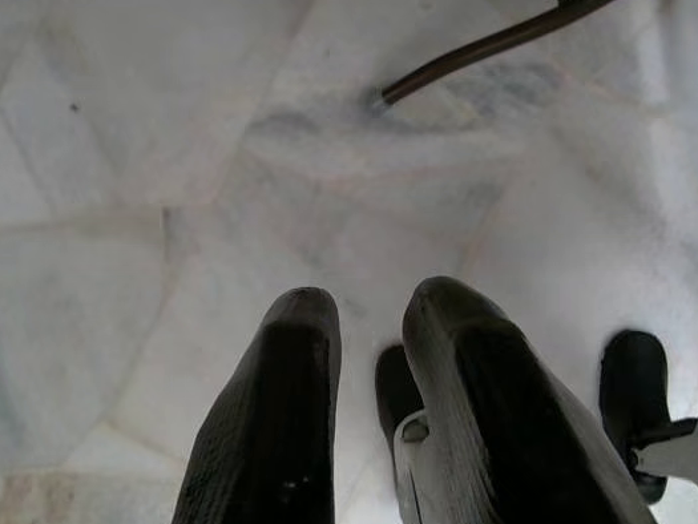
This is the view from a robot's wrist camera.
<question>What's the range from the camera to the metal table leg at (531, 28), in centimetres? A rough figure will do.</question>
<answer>56</answer>
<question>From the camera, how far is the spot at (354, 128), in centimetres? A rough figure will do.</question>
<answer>69</answer>
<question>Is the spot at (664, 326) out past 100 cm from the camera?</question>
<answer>no</answer>
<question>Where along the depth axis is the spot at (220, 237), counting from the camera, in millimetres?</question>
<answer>695</answer>
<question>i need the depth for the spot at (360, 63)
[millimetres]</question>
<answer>702</answer>
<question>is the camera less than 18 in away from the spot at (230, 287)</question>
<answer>no</answer>
